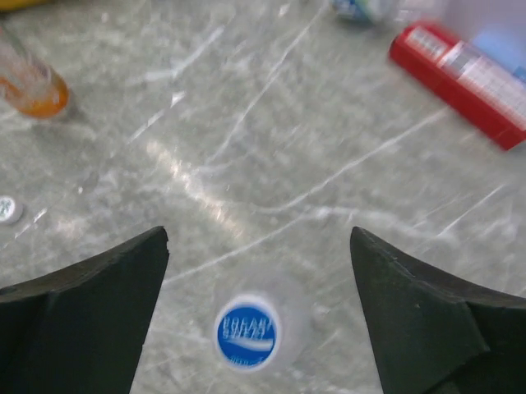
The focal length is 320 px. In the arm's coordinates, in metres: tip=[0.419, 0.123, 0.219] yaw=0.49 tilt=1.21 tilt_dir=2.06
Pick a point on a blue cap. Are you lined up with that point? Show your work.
Blue cap: at (247, 332)
Spot straight below the gripper: (268, 275)
Gap right in the image: about -0.003 m
Gap up in the image: about -0.042 m
Image right, in the arm's axes = (cos(yaw), sin(yaw)) = (cos(0.49), sin(0.49)) = (0.882, 0.471)
Image up, in the arm's axes = (-sin(yaw), cos(yaw)) = (-0.471, 0.882)
Move = gap right * image right + gap up * image up = -0.003 * (0.882, 0.471) + (-0.042) * (-0.471, 0.882) = (0.017, -0.038) m
New position = tip + move = (0.419, 0.123) + (0.017, -0.038) = (0.436, 0.085) m
Distance to move = sqrt(0.017^2 + (-0.038)^2) = 0.042 m
Lined up (within 0.02 m)? 0.042 >= 0.02, so no
